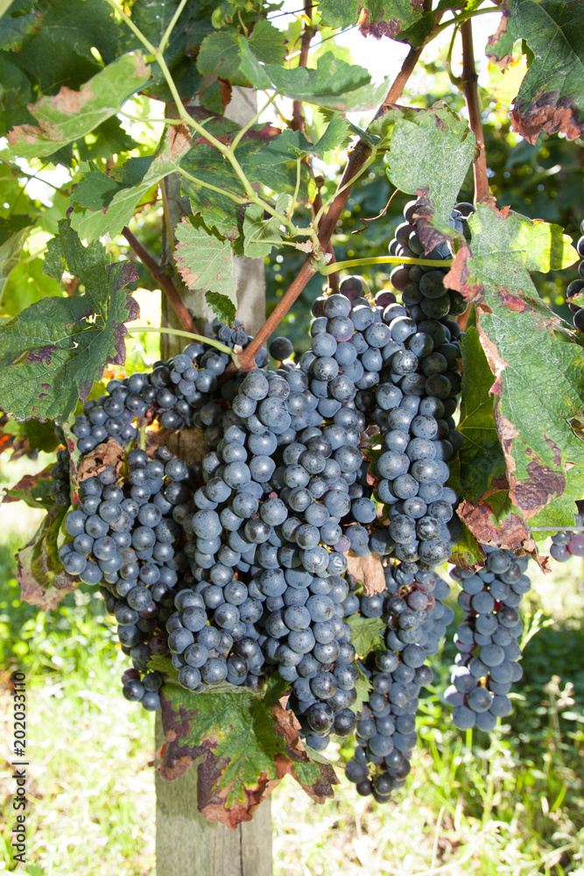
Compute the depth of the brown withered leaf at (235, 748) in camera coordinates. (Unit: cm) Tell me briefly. The brown withered leaf at (235, 748) has a depth from the camera of 36.6 cm.
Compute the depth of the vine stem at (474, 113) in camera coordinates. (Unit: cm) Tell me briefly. The vine stem at (474, 113) has a depth from the camera of 39.2 cm.
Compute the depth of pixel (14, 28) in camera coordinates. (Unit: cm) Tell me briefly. Pixel (14, 28) has a depth from the camera of 38.9 cm.
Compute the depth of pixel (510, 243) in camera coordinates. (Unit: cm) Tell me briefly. Pixel (510, 243) has a depth from the camera of 31.8 cm.
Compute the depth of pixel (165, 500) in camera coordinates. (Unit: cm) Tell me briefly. Pixel (165, 500) has a depth from the camera of 38.3 cm.
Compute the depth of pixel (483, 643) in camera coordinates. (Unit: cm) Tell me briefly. Pixel (483, 643) has a depth from the camera of 42.2 cm.
